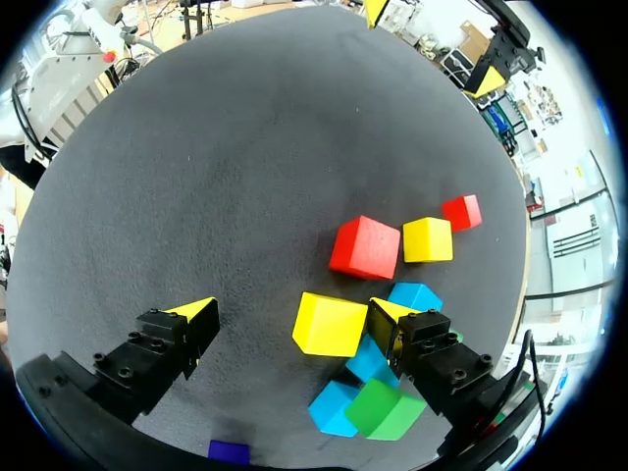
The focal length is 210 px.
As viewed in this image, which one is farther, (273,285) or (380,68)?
(380,68)

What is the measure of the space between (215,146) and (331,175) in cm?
8.5

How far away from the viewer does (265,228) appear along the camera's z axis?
0.125 metres

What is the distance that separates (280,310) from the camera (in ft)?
0.386

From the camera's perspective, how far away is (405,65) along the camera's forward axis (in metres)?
0.222

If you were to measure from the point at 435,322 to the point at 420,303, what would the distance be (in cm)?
5.6

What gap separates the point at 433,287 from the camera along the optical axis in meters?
0.148

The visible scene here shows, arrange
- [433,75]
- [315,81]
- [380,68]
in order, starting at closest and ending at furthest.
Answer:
[315,81] < [380,68] < [433,75]

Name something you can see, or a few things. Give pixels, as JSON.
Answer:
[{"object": "green cube", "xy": [385, 410]}]

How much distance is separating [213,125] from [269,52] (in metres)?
0.120

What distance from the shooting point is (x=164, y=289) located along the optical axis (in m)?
0.103

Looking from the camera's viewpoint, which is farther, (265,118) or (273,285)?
(265,118)

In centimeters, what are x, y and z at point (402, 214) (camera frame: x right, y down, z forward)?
(8.2, -1.2, 15.3)

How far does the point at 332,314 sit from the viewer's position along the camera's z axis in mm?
94

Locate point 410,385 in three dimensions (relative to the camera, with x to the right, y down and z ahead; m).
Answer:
(0.097, 0.139, 0.125)

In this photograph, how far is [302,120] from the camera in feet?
0.487

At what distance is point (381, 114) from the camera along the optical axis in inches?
6.81

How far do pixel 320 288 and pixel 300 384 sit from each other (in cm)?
6.9
